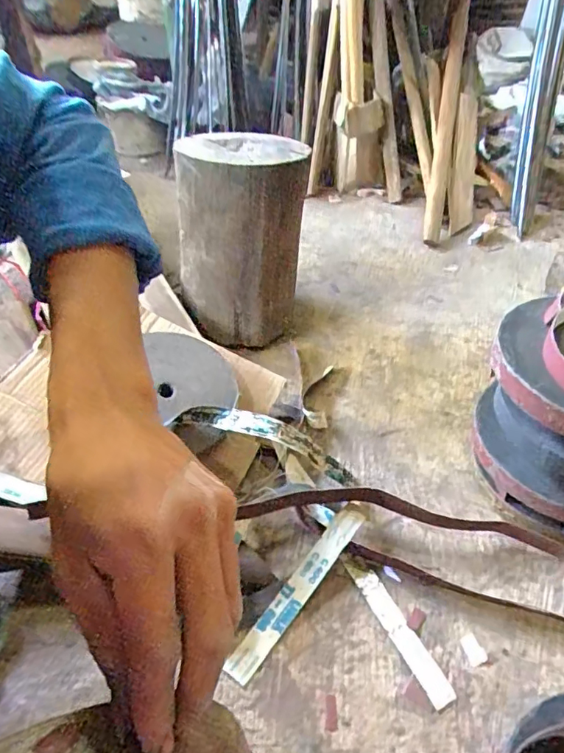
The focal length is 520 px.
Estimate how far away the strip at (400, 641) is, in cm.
57.1
